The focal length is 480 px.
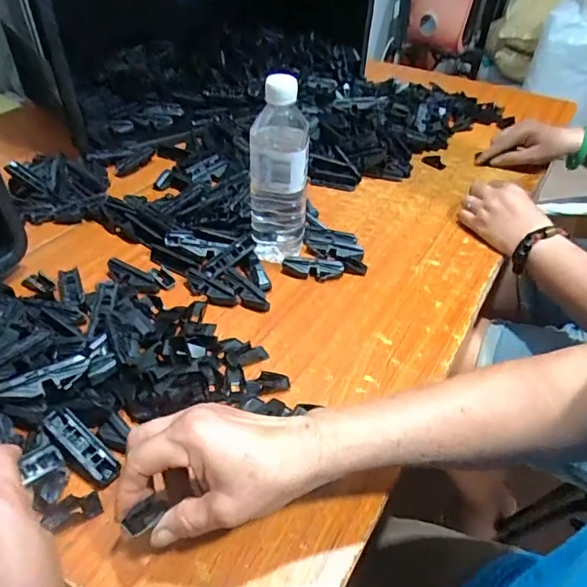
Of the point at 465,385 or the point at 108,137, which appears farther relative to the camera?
the point at 108,137

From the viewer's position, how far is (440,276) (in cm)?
59.3

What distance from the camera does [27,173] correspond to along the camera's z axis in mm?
688

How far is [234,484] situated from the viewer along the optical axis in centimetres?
28.5

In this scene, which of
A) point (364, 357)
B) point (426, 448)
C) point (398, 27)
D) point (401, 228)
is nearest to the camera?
point (426, 448)

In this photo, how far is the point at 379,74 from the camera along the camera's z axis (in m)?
1.20

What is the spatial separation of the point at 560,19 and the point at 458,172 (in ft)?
6.32

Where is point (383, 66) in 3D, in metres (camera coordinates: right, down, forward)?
(0.225, -0.571, 1.198)

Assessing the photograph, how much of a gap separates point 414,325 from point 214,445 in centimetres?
30.0

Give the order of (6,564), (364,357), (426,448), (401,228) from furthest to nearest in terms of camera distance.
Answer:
(401,228) > (364,357) > (426,448) > (6,564)

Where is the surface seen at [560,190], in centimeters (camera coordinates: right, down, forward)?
(53.6, -20.6, 95.6)

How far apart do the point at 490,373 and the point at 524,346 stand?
30.5 cm

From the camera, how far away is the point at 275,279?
57.7cm

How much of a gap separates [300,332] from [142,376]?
0.563ft

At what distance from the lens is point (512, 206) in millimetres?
616

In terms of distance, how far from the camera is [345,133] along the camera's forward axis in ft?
2.58

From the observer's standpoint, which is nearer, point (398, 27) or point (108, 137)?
point (108, 137)

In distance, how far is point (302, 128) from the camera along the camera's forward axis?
1.764ft

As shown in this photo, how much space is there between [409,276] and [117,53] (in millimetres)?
833

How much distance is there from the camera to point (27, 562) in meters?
0.26

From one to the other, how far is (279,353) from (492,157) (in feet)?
1.85

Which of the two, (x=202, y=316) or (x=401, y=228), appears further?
(x=401, y=228)

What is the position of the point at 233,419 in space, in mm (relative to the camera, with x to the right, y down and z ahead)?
(-39, 82, 307)
